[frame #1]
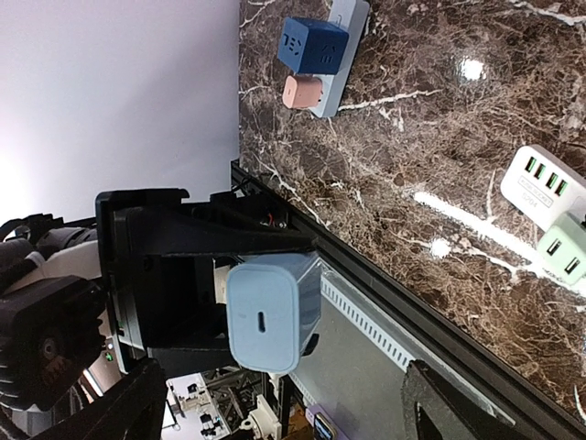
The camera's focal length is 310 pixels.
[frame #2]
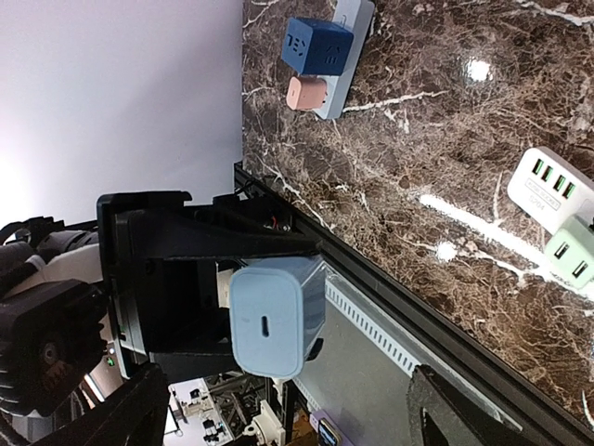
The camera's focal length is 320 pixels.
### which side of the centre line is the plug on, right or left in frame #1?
Right

